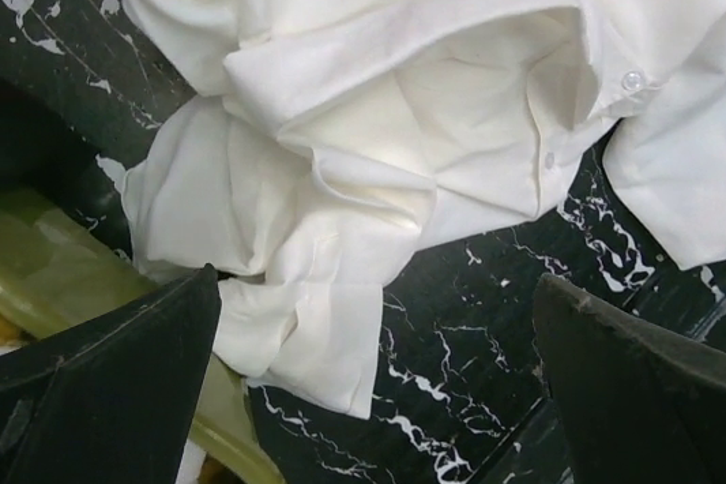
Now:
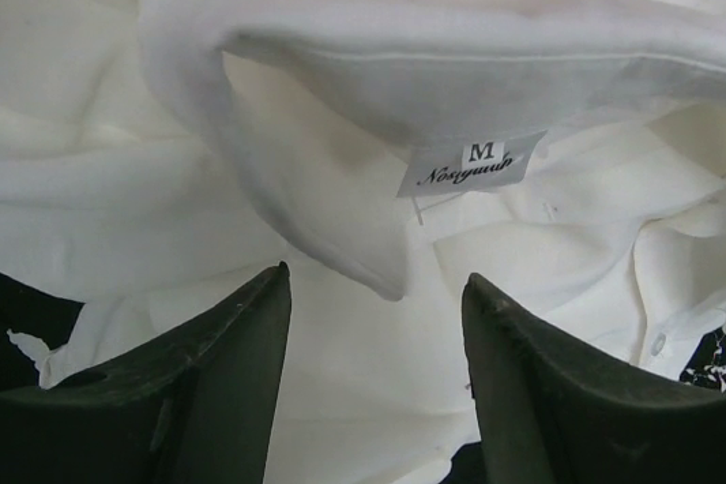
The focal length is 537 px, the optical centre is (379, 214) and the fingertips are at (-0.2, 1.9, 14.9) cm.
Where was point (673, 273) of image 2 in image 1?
[551, 101]
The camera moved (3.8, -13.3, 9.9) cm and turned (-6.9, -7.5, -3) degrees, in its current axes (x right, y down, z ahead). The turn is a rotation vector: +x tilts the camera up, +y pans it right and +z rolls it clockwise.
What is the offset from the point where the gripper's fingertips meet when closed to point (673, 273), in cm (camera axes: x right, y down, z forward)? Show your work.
Same point in image 1: (551, 101)
Lens distortion: small
Corrected for the turn = (551, 101) rotated by (6.9, 7.5, 3) degrees = (648, 35)
Disparity in y = 35 - 273 = -238 px
Pixels from centre = 35 - 214 = -179 px
Depth = (focal length * move down - pixels from centre * move ahead) / disparity = (537 * (-13.3) - (-179) * 9.9) / (-238) = (-7142.1 - (-1772.1)) / (-238) = -5370 / (-238) = 22.6 cm
Right of the camera = (x - centre x) * depth / focal length = (673 - 379) * 22.6 / 537 = 12.4 cm
Down from the camera = (y - centre y) * depth / focal length = (273 - 214) * 22.6 / 537 = 2.5 cm
Offset = (right, down, depth) - fingertips = (12.4, 2.5, 22.6) - (-0.2, 1.9, 14.9) = (12.6, 0.6, 7.7) cm
Between the fingers? no
